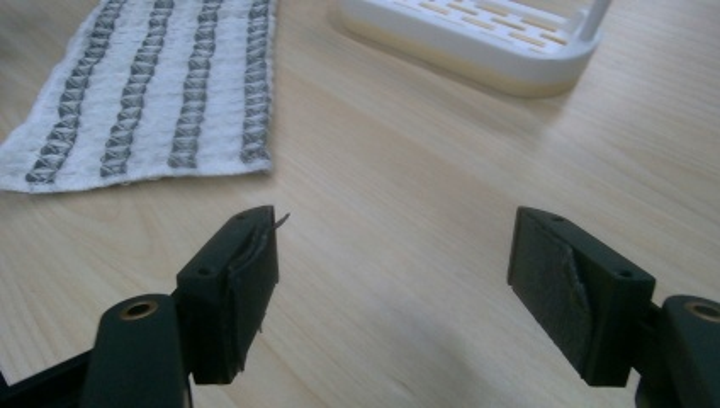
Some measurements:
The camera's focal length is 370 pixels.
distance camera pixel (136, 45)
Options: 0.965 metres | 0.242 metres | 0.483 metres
0.242 metres
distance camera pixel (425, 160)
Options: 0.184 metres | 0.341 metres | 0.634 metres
0.184 metres
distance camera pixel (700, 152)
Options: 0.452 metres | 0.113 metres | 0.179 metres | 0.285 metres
0.179 metres
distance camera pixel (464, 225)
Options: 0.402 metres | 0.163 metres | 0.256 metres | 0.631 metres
0.163 metres
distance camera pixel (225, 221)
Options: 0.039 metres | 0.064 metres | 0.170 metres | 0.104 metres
0.170 metres
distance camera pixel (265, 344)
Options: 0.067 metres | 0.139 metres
0.139 metres
